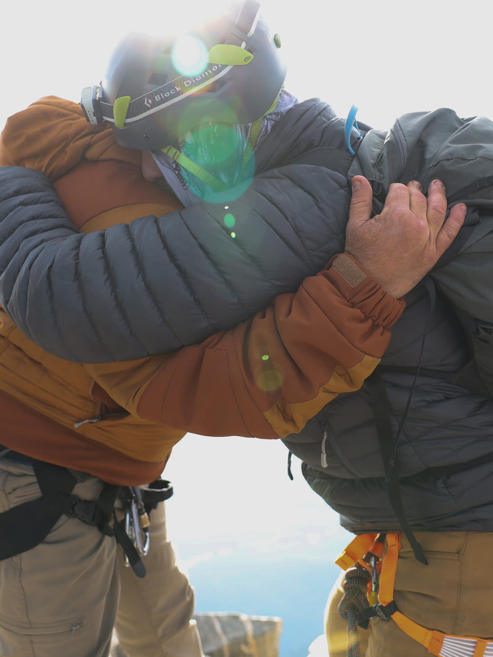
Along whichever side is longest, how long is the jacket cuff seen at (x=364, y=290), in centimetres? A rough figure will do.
around 10 centimetres

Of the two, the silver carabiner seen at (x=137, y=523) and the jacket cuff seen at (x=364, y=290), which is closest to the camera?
The jacket cuff, by the look of it.

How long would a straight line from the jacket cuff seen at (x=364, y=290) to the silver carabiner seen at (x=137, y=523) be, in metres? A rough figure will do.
It's about 0.65 metres.

